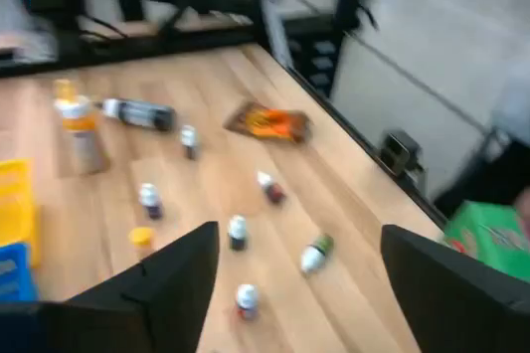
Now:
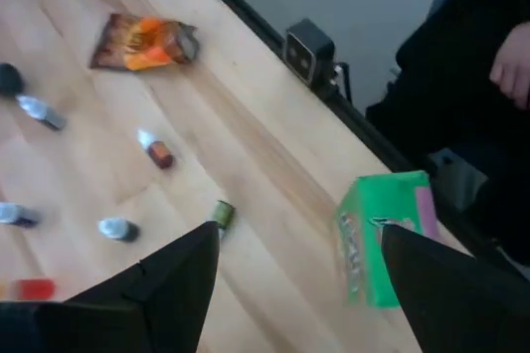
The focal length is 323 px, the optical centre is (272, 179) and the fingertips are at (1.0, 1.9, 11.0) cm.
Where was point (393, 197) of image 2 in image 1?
[500, 215]
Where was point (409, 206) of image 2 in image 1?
[513, 222]
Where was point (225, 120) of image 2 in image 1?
[326, 185]
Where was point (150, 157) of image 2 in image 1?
[266, 193]
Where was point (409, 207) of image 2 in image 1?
[513, 223]
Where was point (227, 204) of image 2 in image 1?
[328, 237]
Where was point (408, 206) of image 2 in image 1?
[512, 222]
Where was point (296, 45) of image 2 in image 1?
[392, 143]
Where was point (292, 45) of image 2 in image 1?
[388, 144]
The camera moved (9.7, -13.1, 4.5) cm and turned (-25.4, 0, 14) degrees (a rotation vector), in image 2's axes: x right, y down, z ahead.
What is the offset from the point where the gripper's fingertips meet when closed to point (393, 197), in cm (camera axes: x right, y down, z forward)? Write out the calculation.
Match in image 1: (500, 215)
Lens distortion: small
Corrected for the turn = (500, 215) rotated by (25.4, 0, -14) degrees = (505, 5)
Parallax in y = 5 - 197 = -192 px
Pixels from centre = 5 - 179 = -174 px
Depth = (focal length * move down - pixels from centre * move ahead) / parallax = (323 * (-13.1) - (-174) * 4.5) / (-192) = (-4231.3 - (-783)) / (-192) = -3448.3 / (-192) = 18.0 cm
Right of the camera = (x - centre x) * depth / focal length = (393 - 272) * 18.0 / 323 = 6.7 cm
Down from the camera = (y - centre y) * depth / focal length = (197 - 179) * 18.0 / 323 = 1.0 cm
Offset = (right, down, depth) - fingertips = (6.7, 1.0, 18.0) - (1.0, 1.9, 11.0) = (5.7, -0.9, 7.0) cm
Between the fingers? no
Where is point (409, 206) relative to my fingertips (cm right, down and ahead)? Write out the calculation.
Match in image 1: (513, 222)
Lens distortion: small
Corrected for the turn = (513, 222) rotated by (25.4, 0, -14) degrees = (518, 10)
Parallax in y = 10 - 206 = -196 px
Pixels from centre = 10 - 179 = -169 px
Depth = (focal length * move down - pixels from centre * move ahead) / parallax = (323 * (-13.1) - (-169) * 4.5) / (-196) = (-4231.3 - (-760.5)) / (-196) = -3470.8 / (-196) = 17.7 cm
Right of the camera = (x - centre x) * depth / focal length = (409 - 272) * 17.7 / 323 = 7.5 cm
Down from the camera = (y - centre y) * depth / focal length = (206 - 179) * 17.7 / 323 = 1.5 cm
Offset = (right, down, depth) - fingertips = (7.5, 1.5, 17.7) - (1.0, 1.9, 11.0) = (6.5, -0.4, 6.7) cm
Between the fingers? no
